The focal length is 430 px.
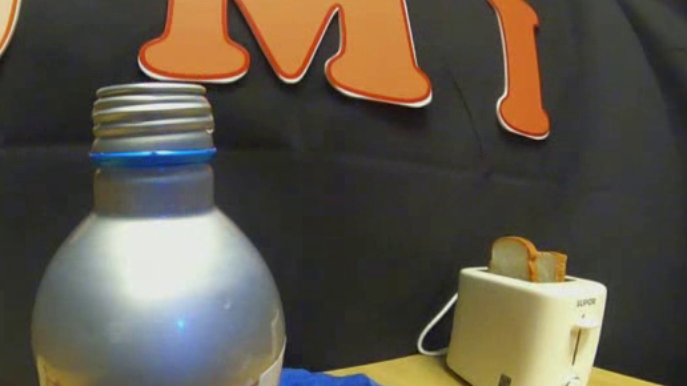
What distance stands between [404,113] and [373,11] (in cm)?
16.5

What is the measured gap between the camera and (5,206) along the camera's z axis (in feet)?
1.079

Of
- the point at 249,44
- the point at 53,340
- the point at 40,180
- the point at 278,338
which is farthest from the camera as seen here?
the point at 249,44

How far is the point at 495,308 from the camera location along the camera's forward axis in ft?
1.645

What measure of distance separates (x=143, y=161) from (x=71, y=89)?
0.391 m

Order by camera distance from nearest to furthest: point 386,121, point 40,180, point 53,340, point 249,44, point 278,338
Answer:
1. point 53,340
2. point 278,338
3. point 40,180
4. point 249,44
5. point 386,121

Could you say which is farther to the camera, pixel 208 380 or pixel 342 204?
pixel 342 204

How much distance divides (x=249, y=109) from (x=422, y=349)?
0.481 meters

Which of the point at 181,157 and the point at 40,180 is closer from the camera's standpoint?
the point at 181,157

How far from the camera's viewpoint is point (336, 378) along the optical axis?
45.7 cm

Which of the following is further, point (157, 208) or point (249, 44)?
point (249, 44)

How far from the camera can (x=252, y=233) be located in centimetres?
46.7

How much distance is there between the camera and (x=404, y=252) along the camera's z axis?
1.962 ft

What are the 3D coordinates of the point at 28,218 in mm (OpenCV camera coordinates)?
(-312, 22, 342)

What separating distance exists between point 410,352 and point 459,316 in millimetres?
114

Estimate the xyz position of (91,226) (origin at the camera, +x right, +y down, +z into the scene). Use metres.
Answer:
(-0.052, 0.007, 0.076)

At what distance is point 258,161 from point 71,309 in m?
0.410

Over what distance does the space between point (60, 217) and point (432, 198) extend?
19.50 inches

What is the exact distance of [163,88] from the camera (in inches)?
3.15

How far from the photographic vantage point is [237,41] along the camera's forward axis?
45.7 centimetres

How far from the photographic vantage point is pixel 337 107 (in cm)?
52.3

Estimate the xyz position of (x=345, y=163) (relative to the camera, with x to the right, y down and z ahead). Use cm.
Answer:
(0.4, -4.1, 53.1)

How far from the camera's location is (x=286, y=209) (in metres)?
0.489
